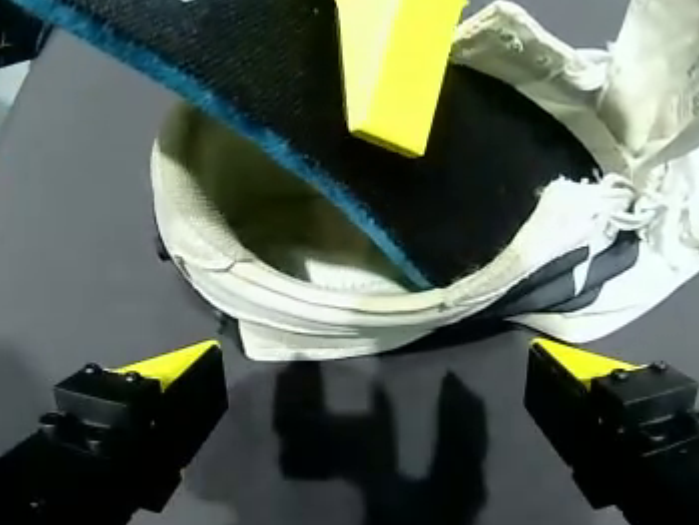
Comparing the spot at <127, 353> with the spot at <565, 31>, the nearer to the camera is the spot at <127, 353>.
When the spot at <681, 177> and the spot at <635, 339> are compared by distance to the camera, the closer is the spot at <681, 177>.
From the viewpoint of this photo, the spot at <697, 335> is 7.1 inches away.
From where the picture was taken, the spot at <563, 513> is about 6.4 inches away.
